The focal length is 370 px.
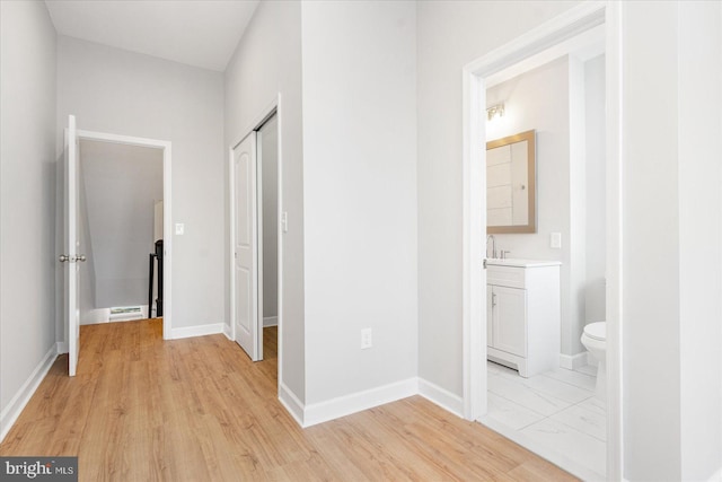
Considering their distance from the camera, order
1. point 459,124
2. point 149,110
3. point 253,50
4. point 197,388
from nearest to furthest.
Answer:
point 459,124
point 197,388
point 253,50
point 149,110

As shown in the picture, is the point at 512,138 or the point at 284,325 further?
the point at 512,138

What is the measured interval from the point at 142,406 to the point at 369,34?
2.76m

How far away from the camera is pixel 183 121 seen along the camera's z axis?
4098 mm

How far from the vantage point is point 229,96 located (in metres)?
4.07

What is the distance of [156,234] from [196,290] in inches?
98.5

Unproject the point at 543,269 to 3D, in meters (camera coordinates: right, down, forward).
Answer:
(1.44, 0.22, 2.94)

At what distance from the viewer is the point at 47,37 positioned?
10.5 ft

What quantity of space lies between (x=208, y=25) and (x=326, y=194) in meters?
2.37

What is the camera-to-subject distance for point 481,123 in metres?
2.15

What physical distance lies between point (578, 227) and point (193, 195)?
3806 mm

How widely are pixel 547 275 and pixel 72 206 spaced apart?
12.3 feet

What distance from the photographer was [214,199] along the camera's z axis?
4254mm

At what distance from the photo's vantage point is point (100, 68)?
3727 mm

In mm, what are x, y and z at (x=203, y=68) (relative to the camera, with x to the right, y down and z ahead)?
(-1772, -1944, 4203)

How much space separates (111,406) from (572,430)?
2757 mm

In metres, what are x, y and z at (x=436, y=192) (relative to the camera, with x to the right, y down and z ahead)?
(0.48, -0.31, 2.40)

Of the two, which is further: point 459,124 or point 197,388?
point 197,388

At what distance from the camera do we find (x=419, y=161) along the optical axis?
8.35 feet

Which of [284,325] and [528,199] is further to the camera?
[528,199]

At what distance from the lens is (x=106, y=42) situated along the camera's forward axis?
3.69 meters

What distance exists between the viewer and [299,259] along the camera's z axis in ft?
7.22

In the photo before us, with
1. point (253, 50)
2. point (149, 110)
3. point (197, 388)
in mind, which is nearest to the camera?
point (197, 388)
